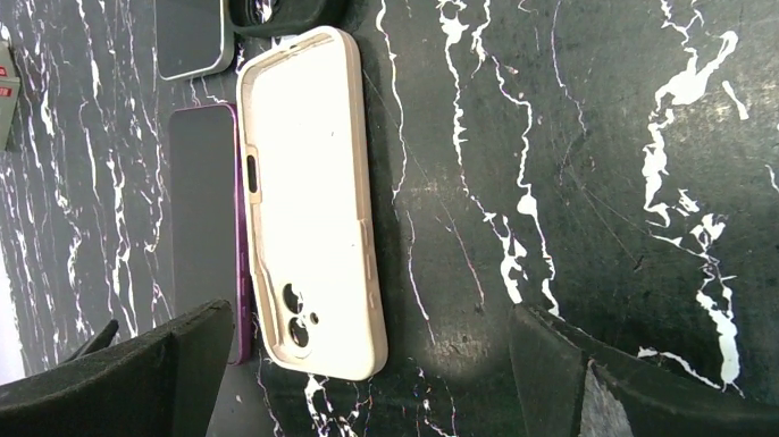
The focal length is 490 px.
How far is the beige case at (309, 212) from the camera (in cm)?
22.6
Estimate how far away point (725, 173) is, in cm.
12.9
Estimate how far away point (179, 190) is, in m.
0.31
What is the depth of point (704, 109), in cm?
13.1
